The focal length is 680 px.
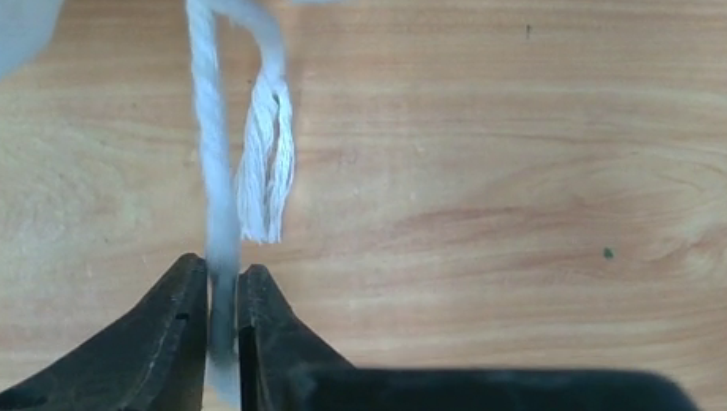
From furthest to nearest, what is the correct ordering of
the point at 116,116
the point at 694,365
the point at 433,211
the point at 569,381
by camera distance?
the point at 694,365 → the point at 433,211 → the point at 116,116 → the point at 569,381

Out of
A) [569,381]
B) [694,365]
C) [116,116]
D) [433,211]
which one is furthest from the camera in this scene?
[694,365]

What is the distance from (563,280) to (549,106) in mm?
60

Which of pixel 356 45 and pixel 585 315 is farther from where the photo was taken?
pixel 585 315

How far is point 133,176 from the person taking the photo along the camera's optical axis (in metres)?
0.22

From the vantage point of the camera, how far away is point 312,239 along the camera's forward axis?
0.775 ft

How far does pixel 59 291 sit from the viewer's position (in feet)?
0.74

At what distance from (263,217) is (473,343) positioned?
0.09m

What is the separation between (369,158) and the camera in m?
0.24

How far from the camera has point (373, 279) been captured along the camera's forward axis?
24.1 cm

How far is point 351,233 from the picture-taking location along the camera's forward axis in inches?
9.37

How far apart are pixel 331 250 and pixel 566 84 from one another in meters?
0.10

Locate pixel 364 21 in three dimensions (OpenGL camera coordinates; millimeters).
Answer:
(0, 62, -229)

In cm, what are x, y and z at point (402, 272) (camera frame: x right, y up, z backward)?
(1.2, -2.3, -24.2)

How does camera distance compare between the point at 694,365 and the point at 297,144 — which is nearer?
the point at 297,144

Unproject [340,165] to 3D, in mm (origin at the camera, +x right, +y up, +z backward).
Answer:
(-9, 14, -234)

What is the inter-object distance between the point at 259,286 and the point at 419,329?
0.13 m

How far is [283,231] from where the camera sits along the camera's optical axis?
0.769 ft

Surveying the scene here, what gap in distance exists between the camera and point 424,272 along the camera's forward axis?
24.3 centimetres

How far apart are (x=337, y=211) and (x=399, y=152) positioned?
0.03 meters

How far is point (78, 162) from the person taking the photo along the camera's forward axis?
0.22 meters

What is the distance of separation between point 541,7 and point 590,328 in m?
0.11

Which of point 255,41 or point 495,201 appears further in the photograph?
point 495,201
